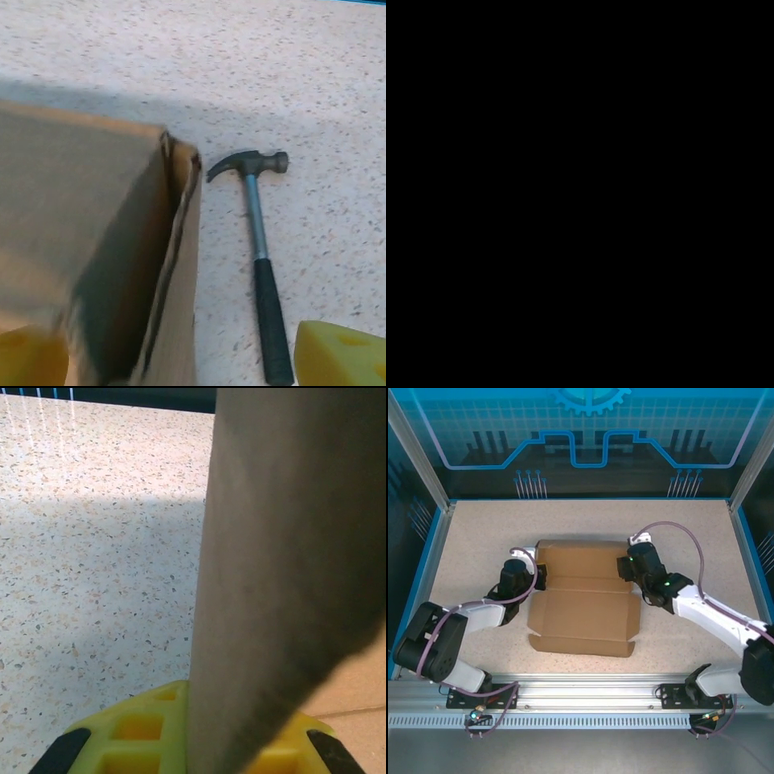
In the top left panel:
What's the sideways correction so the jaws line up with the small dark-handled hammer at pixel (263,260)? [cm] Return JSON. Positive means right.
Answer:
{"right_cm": 5.9}
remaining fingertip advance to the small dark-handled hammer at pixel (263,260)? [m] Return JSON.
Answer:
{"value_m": 0.158}
